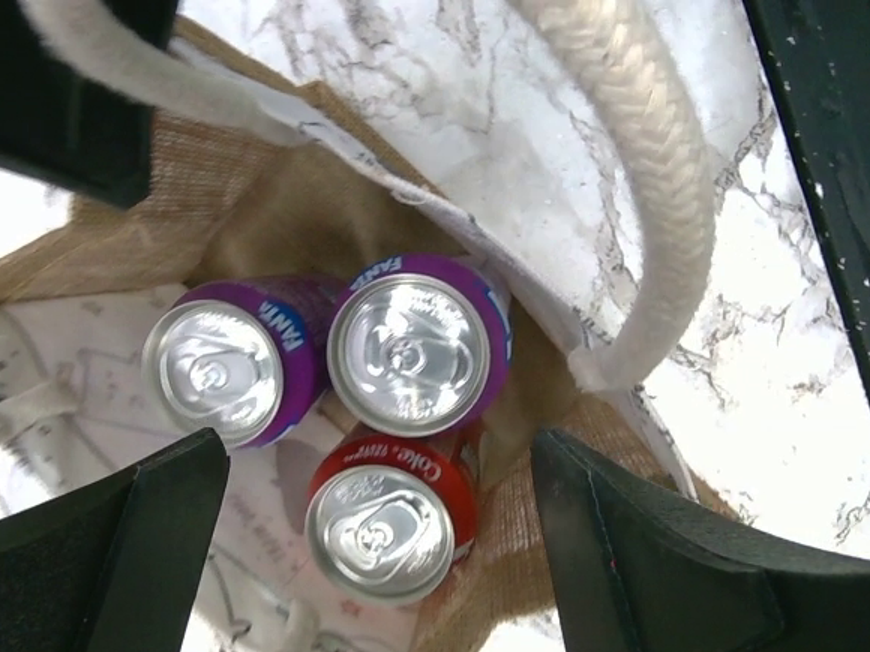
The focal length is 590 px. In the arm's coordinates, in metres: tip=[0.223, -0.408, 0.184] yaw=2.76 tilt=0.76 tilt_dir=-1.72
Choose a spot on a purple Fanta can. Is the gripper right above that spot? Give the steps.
Purple Fanta can: at (408, 352)
Going straight down, the gripper lands at: (414, 402)
Offset right in the picture: about -0.001 m
Offset up in the picture: about 0.017 m
Picture right, in the arm's axes = (cos(yaw), sin(yaw)) = (cos(2.76), sin(2.76)) = (-0.928, 0.372)
Picture up, in the arm's axes = (-sin(yaw), cos(yaw)) = (-0.372, -0.928)
Move = offset right * picture right + offset up * picture up = -0.001 * (-0.928, 0.372) + 0.017 * (-0.372, -0.928) = (-0.005, -0.016) m
Target = tip + move = (0.223, -0.408) + (-0.005, -0.016) = (0.218, -0.424) m
Distance to move = sqrt((-0.005)^2 + (-0.016)^2) = 0.017 m
Lined up (within 0.02 m)? 0.017 < 0.02, so yes
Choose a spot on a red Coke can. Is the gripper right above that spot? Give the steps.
Red Coke can: at (378, 531)
Going straight down, the gripper lands at: (414, 402)
Offset right in the picture: about -0.012 m
Offset up in the picture: about -0.047 m
Picture right, in the arm's axes = (cos(yaw), sin(yaw)) = (cos(2.76), sin(2.76)) = (-0.928, 0.372)
Picture up, in the arm's axes = (-sin(yaw), cos(yaw)) = (-0.372, -0.928)
Move = offset right * picture right + offset up * picture up = -0.012 * (-0.928, 0.372) + (-0.047) * (-0.372, -0.928) = (0.029, 0.039) m
Target = tip + move = (0.223, -0.408) + (0.029, 0.039) = (0.252, -0.369) m
Distance to move = sqrt(0.029^2 + 0.039^2) = 0.049 m
Lined up (within 0.02 m)? 0.049 >= 0.02, so no
